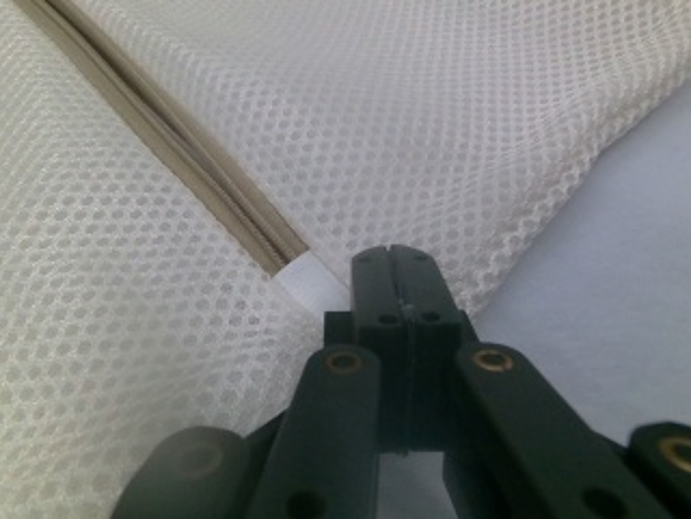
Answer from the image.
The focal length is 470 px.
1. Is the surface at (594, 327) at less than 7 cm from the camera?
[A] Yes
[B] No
B
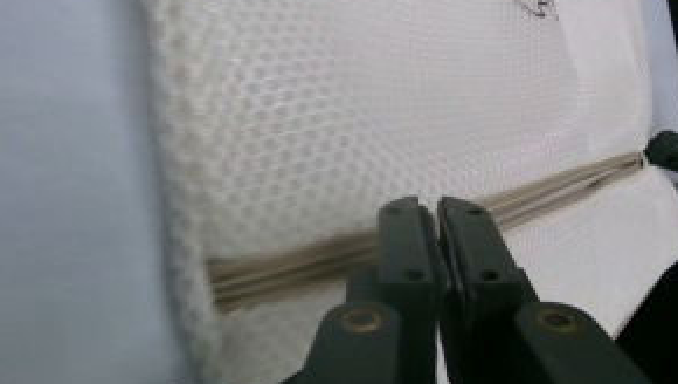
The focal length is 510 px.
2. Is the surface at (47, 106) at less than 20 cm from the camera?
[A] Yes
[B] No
A
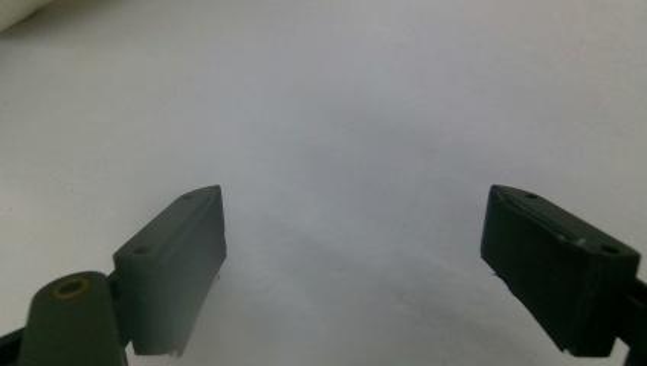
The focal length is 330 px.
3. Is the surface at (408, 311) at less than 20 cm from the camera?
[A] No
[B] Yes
B
